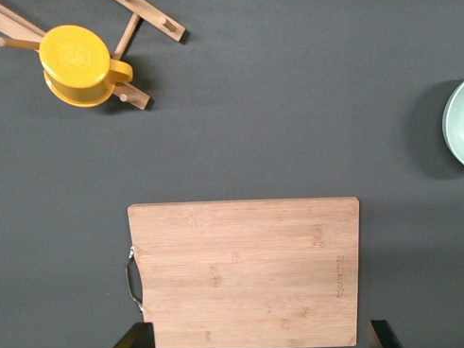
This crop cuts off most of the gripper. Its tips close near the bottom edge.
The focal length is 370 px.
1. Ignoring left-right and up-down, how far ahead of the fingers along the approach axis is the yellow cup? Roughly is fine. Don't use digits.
Twenty-four centimetres.
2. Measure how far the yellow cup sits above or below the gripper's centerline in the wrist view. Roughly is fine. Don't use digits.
Eighteen centimetres up.
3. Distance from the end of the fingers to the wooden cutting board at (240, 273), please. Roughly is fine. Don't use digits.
Thirty-nine centimetres.
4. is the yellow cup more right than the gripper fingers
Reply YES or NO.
NO.
